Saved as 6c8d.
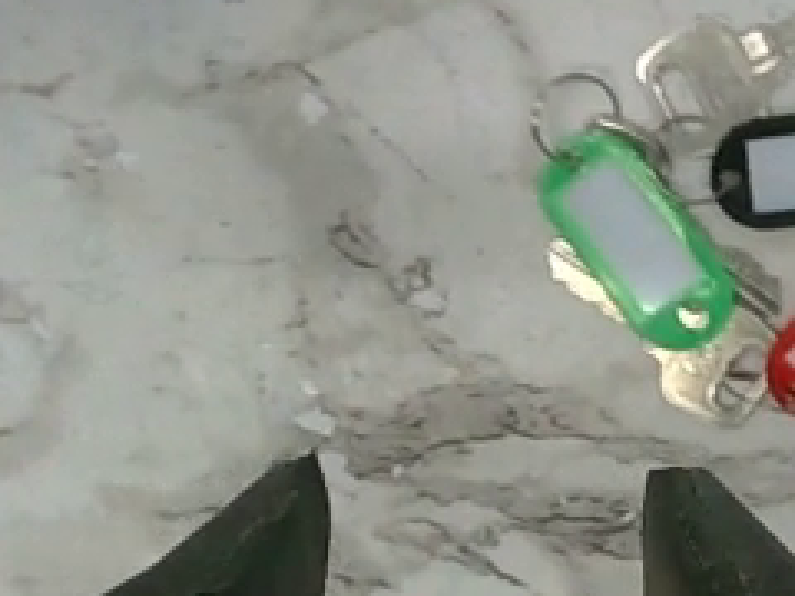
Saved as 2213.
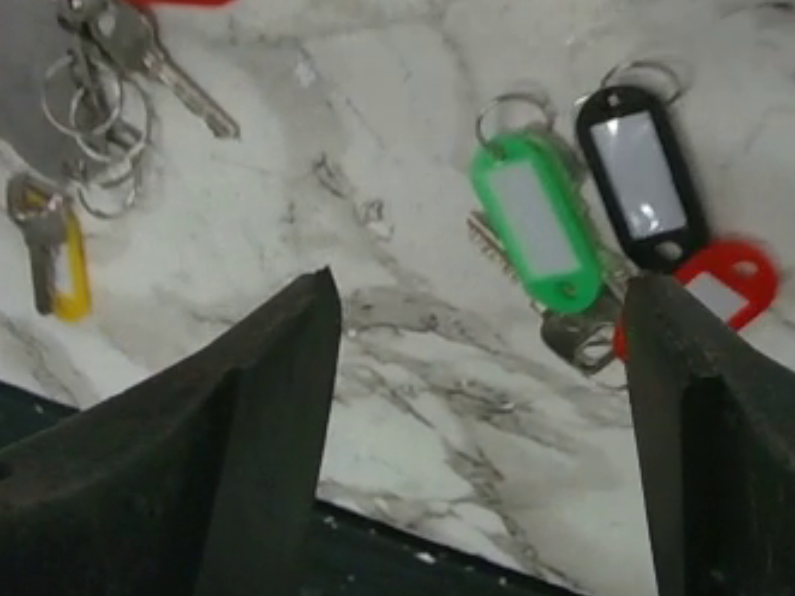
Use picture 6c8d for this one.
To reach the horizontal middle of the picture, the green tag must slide left.
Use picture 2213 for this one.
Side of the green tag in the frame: right.
